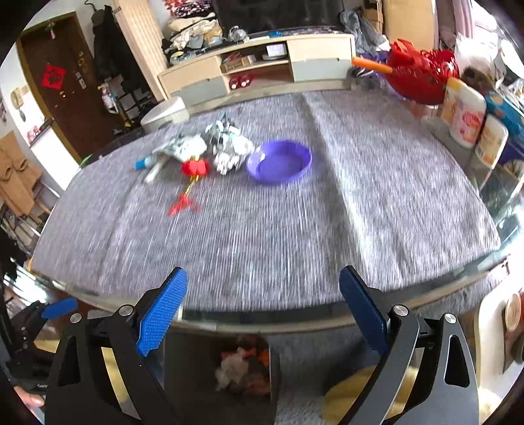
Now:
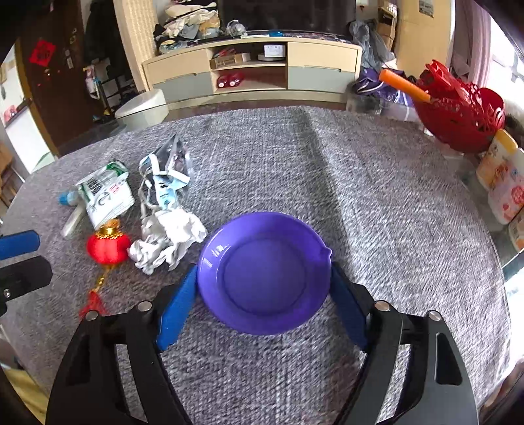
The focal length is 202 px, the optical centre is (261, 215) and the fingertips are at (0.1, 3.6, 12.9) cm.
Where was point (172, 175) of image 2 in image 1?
[230, 130]
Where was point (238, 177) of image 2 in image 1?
[266, 132]
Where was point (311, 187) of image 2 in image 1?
[307, 130]
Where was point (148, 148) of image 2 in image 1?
[201, 128]
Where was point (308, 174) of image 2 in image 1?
[305, 125]
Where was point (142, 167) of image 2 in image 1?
[210, 129]
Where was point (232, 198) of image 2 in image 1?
[264, 140]
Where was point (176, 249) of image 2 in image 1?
[239, 159]
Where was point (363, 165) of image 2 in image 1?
[339, 117]
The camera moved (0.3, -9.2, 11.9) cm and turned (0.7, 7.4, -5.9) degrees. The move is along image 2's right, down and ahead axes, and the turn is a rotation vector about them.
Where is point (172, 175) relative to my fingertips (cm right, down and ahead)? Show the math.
Same point in image 1: (230, 130)
Lens distortion: too large to triangulate
Estimated depth ≈ 13.9 cm
Right of the camera ≈ -6.7 cm
Down from the camera ≈ -3.0 cm
From the fingertips = (right, down, depth) − fingertips = (-6.7, -3.0, 13.9) − (0.1, 3.6, 12.9) = (-6.8, -6.6, 1.0) cm
Is that point where the fingertips would close? no
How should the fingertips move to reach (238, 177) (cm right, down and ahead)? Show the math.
Same point in image 1: (266, 132)
Lens distortion: too large to triangulate
Estimated depth ≈ 17.4 cm
Right of the camera = (x − centre x) × depth ÷ focal length = (238 − 261) × 17.4 ÷ 202 = -2.0 cm
Down from the camera = (y − centre y) × depth ÷ focal length = (177 − 215) × 17.4 ÷ 202 = -3.3 cm
From the fingertips = (right, down, depth) − fingertips = (-2.0, -3.3, 17.4) − (0.1, 3.6, 12.9) = (-2.1, -6.9, 4.5) cm
Is that point where the fingertips would close? no
